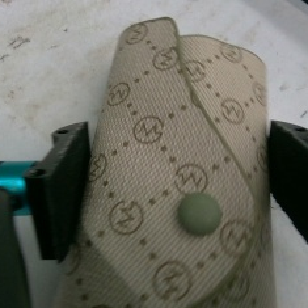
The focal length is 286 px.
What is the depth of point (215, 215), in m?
0.072
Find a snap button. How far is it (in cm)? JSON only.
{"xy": [199, 213], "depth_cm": 7.2}
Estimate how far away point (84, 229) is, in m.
0.077
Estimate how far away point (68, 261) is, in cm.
7.7
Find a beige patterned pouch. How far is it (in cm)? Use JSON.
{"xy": [173, 197], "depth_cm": 7.5}
